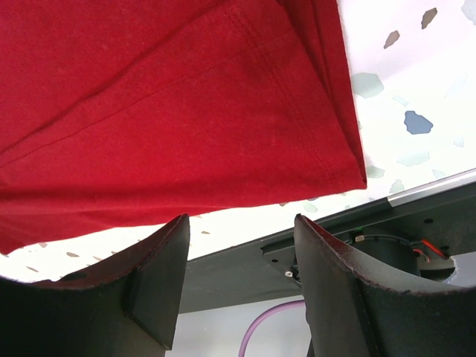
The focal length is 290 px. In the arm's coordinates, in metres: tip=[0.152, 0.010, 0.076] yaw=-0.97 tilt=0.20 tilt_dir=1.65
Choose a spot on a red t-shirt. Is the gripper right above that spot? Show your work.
Red t-shirt: pixel (149, 111)
Going straight down, the gripper lands at: (259, 137)
Error right in the image ~ -0.074 m
Error up in the image ~ 0.013 m
Image right, in the arm's axes = (cos(yaw), sin(yaw)) = (cos(-0.97), sin(-0.97)) = (0.565, -0.825)
Image up, in the arm's axes = (-sin(yaw), cos(yaw)) = (0.825, 0.565)
Move = error right * image right + error up * image up = -0.074 * (0.565, -0.825) + 0.013 * (0.825, 0.565) = (-0.031, 0.068) m
Goal = tip + move = (0.152, 0.010) + (-0.031, 0.068) = (0.121, 0.078) m
Distance to move = sqrt((-0.031)**2 + 0.068**2) = 0.075 m
Lined up (within 0.02 m)? 0.075 >= 0.02, so no
